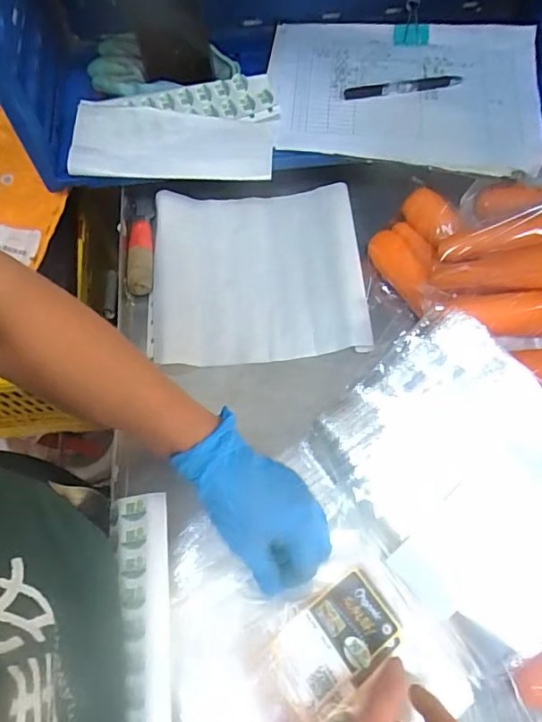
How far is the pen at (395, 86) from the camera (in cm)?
58.8
